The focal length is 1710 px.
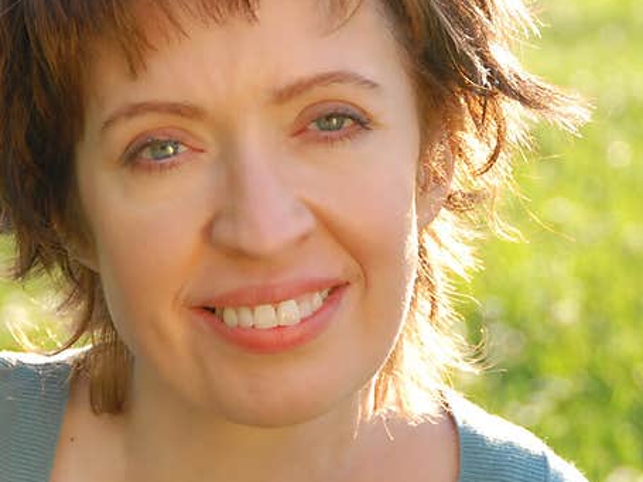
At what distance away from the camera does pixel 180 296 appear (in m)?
2.43

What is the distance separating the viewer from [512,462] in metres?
2.82

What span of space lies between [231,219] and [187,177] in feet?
0.32

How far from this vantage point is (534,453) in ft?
9.30

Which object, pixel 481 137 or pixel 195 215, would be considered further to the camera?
pixel 481 137

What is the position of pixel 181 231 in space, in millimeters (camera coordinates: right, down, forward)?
(-197, -14, 2401)

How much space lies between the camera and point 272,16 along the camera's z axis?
2.38m

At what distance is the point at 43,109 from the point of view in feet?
8.42

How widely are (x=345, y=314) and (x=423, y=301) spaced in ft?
1.86

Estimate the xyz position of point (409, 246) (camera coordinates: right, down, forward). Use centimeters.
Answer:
(13, 1, 254)

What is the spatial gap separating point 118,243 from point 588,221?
10.8 feet

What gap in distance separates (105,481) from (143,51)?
0.81m

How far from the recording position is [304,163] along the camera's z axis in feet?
7.85

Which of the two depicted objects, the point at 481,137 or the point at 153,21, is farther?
the point at 481,137

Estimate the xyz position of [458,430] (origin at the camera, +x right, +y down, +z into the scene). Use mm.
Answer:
(231, 319, 2892)

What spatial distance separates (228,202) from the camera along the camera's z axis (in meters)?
2.36

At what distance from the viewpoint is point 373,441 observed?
9.54ft

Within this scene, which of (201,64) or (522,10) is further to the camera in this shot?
(522,10)

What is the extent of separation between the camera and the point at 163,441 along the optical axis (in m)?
2.77

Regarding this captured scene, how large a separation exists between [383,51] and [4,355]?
0.90 m

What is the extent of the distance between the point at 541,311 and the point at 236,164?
260 centimetres
